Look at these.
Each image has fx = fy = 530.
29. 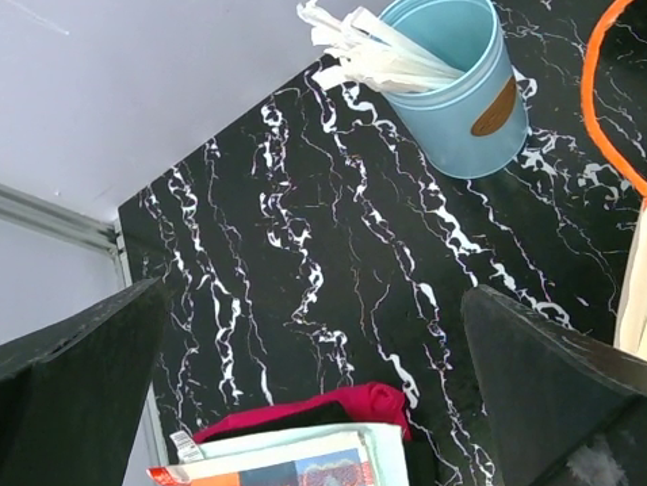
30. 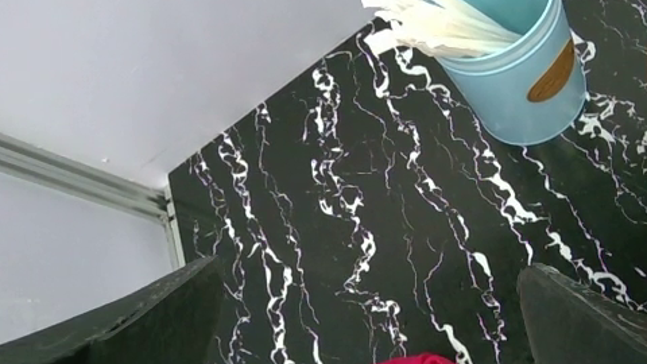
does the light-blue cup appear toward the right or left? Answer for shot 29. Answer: Right.
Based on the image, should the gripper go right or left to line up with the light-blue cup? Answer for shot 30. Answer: Right.
